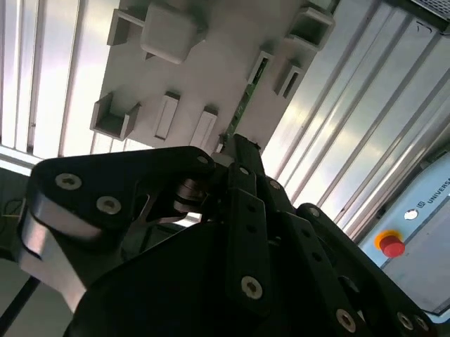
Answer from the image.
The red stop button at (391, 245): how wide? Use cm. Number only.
3
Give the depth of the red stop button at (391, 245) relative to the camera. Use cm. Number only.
37
